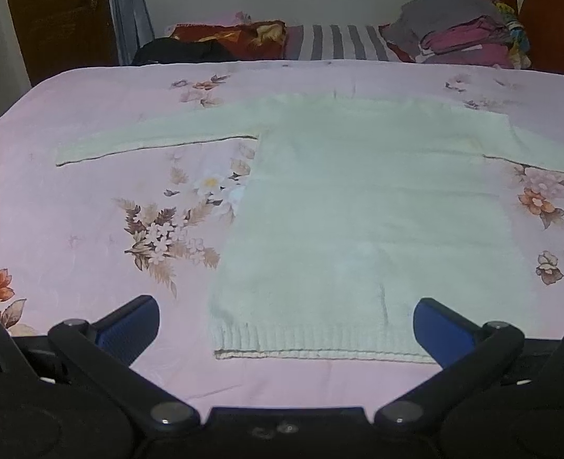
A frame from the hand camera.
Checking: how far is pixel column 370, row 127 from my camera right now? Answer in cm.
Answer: 65.3 centimetres
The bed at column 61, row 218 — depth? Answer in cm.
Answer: 51.3 centimetres
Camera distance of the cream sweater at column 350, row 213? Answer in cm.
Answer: 49.9 centimetres
